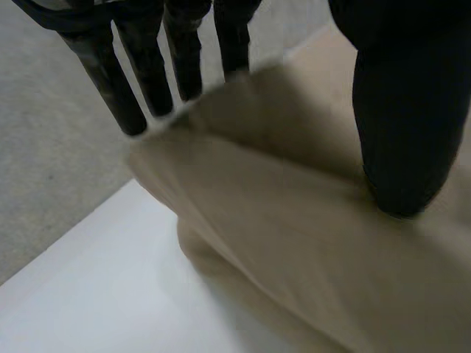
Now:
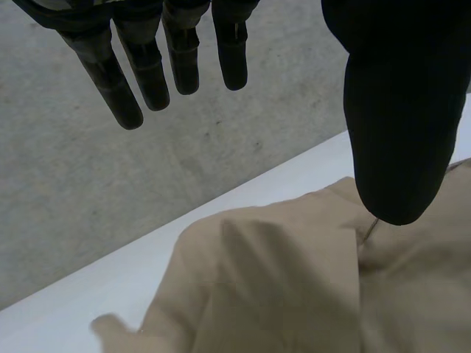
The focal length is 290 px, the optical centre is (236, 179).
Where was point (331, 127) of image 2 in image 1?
[294, 34]
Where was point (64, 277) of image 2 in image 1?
[38, 255]
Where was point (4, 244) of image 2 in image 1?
out of view
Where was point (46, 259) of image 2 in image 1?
[9, 241]
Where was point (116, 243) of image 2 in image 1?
[87, 206]
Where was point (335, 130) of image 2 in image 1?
[298, 37]
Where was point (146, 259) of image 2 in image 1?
[126, 213]
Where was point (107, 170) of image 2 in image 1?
[50, 125]
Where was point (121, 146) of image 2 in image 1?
[59, 92]
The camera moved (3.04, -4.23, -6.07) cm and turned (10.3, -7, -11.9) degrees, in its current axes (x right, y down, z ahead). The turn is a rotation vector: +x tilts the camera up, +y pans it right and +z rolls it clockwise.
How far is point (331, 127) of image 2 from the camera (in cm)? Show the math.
In image 1: (294, 34)
Lens distortion: small
With the camera's turn undone = (294, 34) rotated by (-10.3, 7, 11.9) degrees = (350, 108)
Disparity in x = 350 - 331 = 19 px
Pixels from centre = 350 - 236 = 114 px
Depth = (focal length * move right - pixels from centre * move ahead) / disparity = (290 * 3.04 - 114 * (-6.07)) / 19 = (881.6 - (-691.98)) / 19 = 1573.58 / 19 = 82.8 cm
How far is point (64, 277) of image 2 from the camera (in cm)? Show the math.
In image 1: (38, 255)
Lens distortion: small
With the camera's turn undone = (38, 255) rotated by (-10.3, 7, 11.9) degrees = (62, 266)
Disparity in y = 266 - 277 = -11 px
Pixels from centre = 266 - 179 = 87 px
Depth = (focal length * move down - pixels from centre * move ahead) / disparity = (290 * (-4.23) - 87 * (-6.07)) / (-11) = (-1226.7 - (-528.09)) / (-11) = -698.61 / (-11) = 63.5 cm
